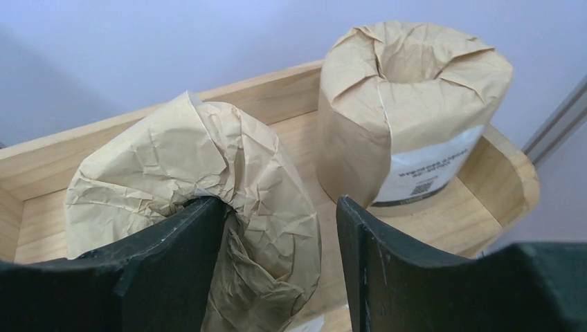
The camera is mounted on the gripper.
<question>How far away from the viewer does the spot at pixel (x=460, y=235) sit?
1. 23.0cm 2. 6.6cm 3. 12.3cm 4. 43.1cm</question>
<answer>1. 23.0cm</answer>
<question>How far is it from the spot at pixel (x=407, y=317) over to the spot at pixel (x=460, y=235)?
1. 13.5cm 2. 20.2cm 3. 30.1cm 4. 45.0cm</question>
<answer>2. 20.2cm</answer>
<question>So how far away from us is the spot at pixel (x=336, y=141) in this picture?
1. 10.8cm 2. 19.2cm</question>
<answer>2. 19.2cm</answer>
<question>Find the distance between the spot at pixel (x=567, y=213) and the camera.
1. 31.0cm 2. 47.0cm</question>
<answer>2. 47.0cm</answer>
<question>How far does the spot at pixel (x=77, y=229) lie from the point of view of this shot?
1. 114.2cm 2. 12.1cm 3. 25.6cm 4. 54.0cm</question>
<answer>2. 12.1cm</answer>
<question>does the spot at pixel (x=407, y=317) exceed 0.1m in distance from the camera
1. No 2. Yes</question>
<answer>1. No</answer>
